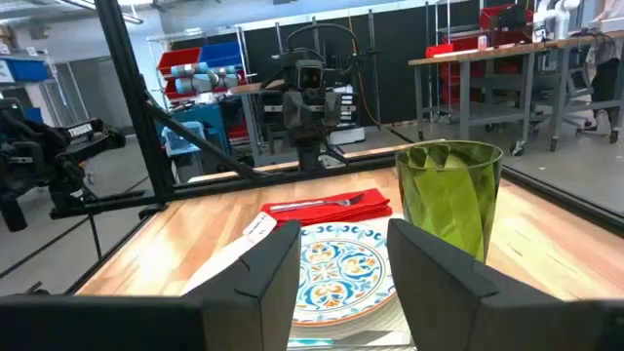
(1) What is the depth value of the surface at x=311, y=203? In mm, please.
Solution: 601 millimeters.
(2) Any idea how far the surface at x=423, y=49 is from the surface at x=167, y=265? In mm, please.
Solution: 4984 millimeters.
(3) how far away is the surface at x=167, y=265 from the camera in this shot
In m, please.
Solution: 0.484 meters.
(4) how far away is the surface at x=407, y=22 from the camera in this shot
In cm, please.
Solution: 457.0 centimeters.
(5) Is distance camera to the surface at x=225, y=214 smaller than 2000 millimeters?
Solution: Yes.
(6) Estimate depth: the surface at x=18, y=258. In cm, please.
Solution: 246.5 centimeters.
